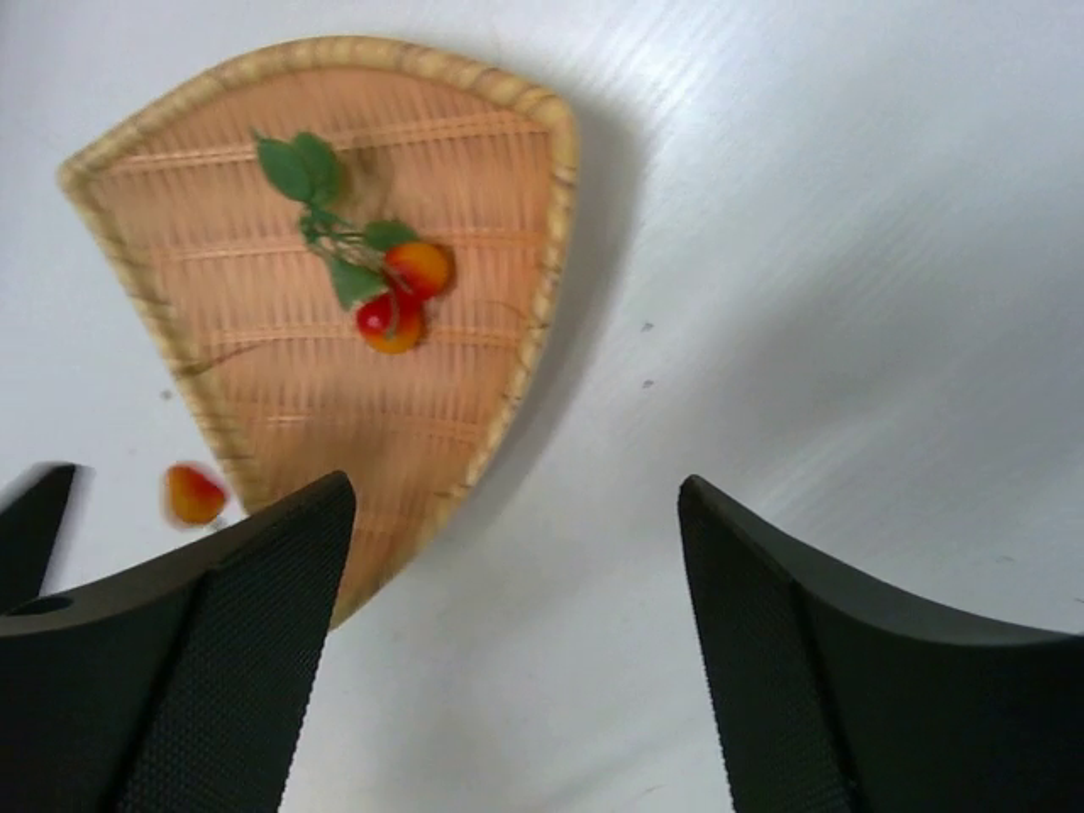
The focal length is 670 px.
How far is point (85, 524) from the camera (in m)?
0.43
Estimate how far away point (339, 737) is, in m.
0.40
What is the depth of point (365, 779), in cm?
40.7
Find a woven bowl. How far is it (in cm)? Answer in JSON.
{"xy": [458, 148], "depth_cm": 23.4}
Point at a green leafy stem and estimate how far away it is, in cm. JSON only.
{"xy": [302, 168], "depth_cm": 22.9}
